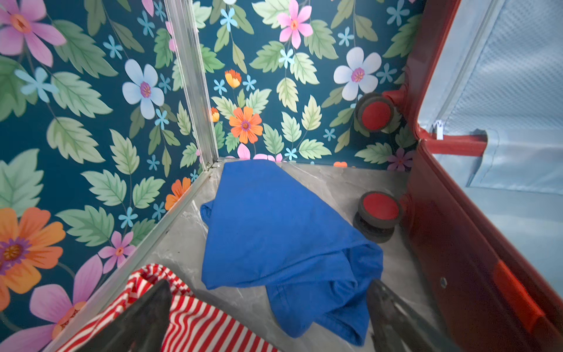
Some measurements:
Is nudging the red-capped caster wheel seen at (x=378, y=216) to the right in the camera frame the way to close the gap between it and the gripper?
Options: no | yes
no
With x increasing rightward, is the step dx from the red-capped caster wheel to the image centre positive?
Options: no | yes
no
